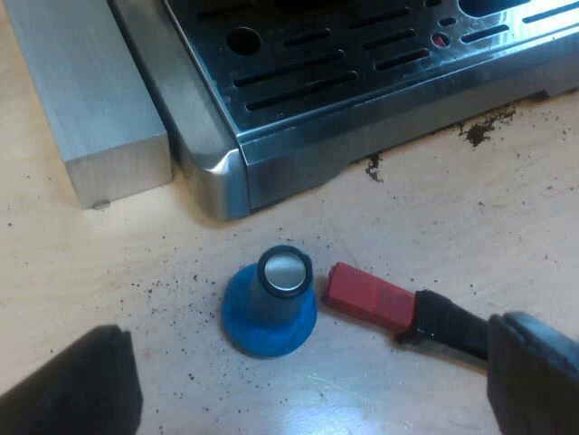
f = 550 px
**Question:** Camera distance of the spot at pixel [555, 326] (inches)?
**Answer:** 12.7 inches.

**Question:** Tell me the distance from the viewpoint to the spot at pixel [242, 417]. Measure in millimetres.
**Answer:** 272 millimetres.

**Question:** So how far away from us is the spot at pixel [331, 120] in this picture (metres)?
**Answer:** 0.288 metres.

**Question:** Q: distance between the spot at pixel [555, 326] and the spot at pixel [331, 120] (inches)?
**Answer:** 7.0 inches.

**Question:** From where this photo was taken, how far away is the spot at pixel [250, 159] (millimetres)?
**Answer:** 271 millimetres.

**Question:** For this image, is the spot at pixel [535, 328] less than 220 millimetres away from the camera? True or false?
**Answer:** True.

